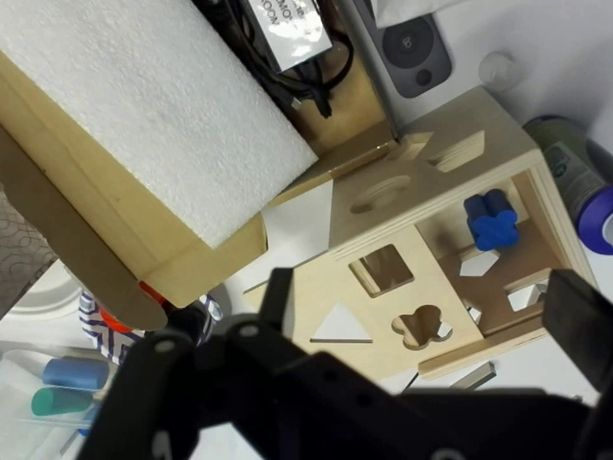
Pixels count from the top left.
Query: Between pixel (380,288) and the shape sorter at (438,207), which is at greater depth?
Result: pixel (380,288)
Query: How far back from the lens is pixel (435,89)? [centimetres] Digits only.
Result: 38.2
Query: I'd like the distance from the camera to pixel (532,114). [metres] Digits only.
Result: 0.387
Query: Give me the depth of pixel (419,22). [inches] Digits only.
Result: 13.8
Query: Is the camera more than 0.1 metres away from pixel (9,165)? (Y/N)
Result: Y
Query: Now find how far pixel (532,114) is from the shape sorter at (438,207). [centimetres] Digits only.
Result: 17.7
